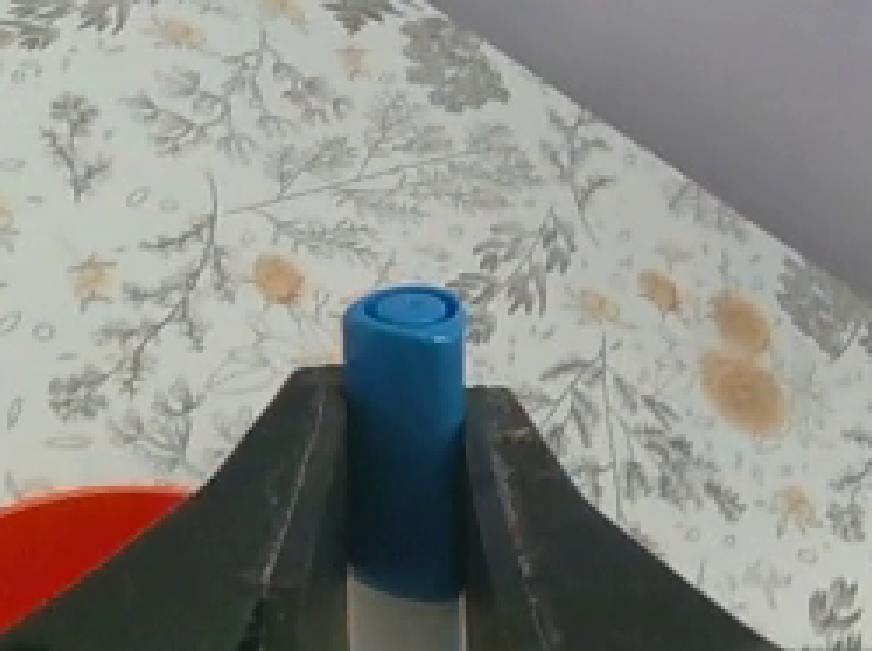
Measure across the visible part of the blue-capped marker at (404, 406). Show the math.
Real size ≈ 3.1 cm
Edge pixels: (404, 288), (404, 596)
Size in the image = 596 - 288 = 308 px
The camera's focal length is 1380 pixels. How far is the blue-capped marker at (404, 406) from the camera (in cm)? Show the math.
Depth = focal length × real size / size in the image = 1380 × 3.1 / 308 = 13.9 cm
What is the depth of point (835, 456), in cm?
54.9
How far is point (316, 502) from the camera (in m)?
0.107
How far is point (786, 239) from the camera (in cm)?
67.9
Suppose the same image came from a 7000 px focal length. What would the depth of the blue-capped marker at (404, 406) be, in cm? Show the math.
Depth = focal length × real size / size in the image = 7000 × 3.1 / 308 = 70.5 cm
